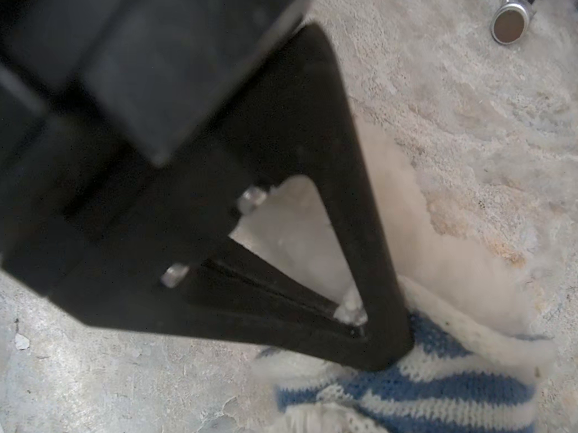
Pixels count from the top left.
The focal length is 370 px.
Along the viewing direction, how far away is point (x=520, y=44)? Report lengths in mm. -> 334
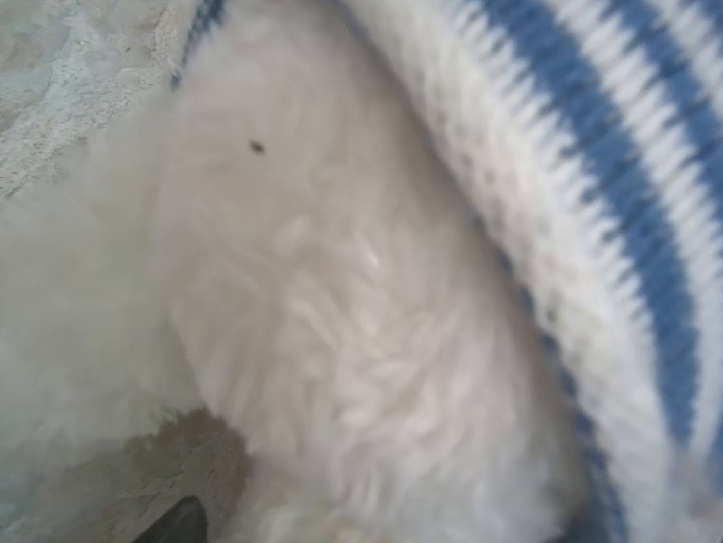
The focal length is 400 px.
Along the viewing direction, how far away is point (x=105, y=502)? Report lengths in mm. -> 138
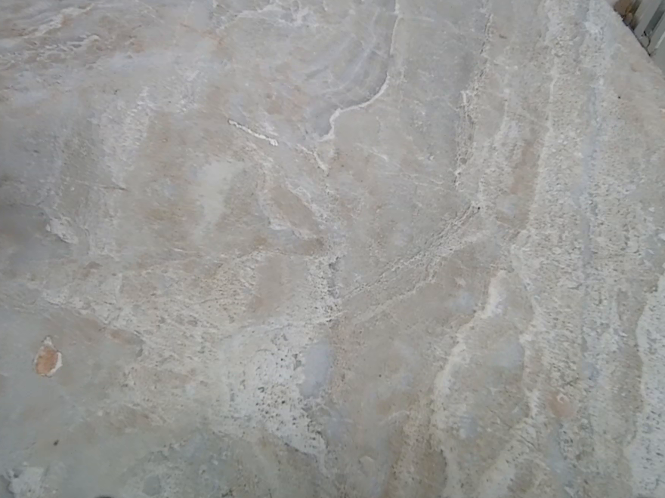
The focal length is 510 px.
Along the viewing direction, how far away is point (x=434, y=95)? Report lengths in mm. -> 289
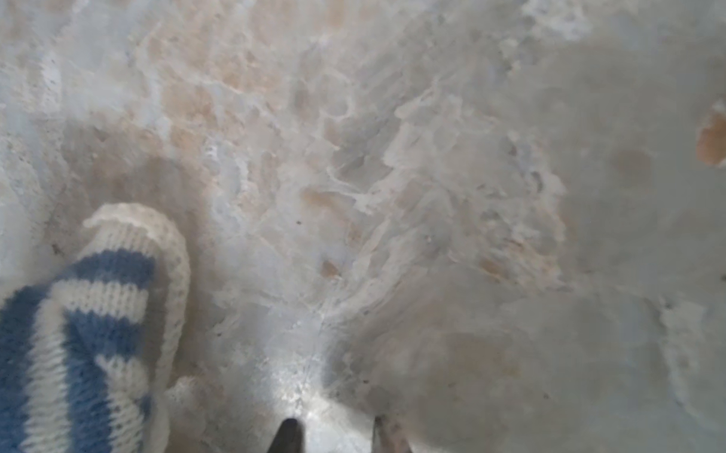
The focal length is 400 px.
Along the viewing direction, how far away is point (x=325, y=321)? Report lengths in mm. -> 108
